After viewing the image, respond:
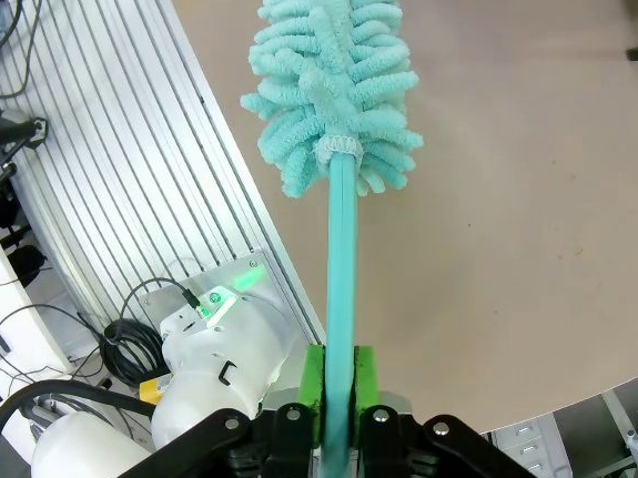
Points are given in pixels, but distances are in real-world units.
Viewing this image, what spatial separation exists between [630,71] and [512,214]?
183 millimetres

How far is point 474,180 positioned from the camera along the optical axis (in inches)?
13.37

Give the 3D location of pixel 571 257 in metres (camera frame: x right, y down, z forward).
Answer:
(0.244, 0.016, 0.339)

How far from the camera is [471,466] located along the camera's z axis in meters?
0.086

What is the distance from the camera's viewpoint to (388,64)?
152mm

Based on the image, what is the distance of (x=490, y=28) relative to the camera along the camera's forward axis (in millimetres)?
287

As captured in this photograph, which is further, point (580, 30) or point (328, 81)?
point (580, 30)

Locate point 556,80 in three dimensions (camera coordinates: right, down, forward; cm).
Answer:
(20.3, -13.7, 28.8)

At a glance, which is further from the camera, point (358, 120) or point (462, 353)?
point (462, 353)

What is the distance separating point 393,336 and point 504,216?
0.170 m

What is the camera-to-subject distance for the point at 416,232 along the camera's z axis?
37.0 cm

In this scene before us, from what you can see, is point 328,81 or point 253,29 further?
point 253,29

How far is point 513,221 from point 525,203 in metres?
0.020

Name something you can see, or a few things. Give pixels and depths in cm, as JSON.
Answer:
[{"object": "duster handle", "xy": [342, 274], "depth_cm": 13.9}]

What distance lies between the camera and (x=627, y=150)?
0.288 meters

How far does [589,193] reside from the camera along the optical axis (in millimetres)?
314

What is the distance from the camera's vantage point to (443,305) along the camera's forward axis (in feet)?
1.282
